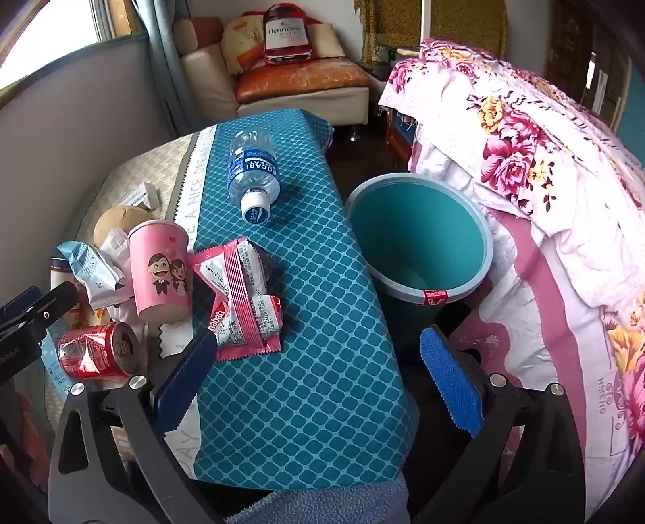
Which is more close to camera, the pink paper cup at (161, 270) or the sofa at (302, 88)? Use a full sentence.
Of the pink paper cup at (161, 270) and the sofa at (302, 88), nearest the camera position is the pink paper cup.
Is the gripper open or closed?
Wide open
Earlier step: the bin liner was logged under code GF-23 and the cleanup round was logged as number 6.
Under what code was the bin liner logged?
The bin liner was logged under code GF-23.
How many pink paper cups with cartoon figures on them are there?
Just one
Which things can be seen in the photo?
There is a water bottle, a pink cup, a red drink can, wrappers, a teal bin, a flowered bed and a sofa in view.
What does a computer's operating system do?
It manages the hardware and lets other programs run on the computer.
